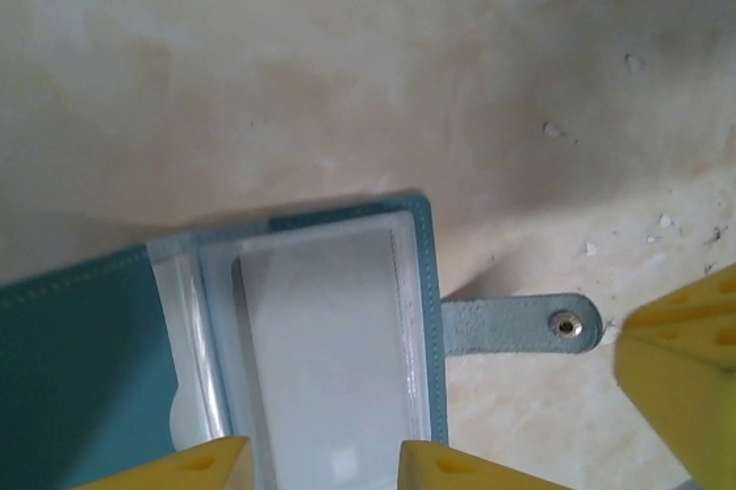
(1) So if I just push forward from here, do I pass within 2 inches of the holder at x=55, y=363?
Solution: No
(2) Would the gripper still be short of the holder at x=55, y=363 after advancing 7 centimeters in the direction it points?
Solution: No
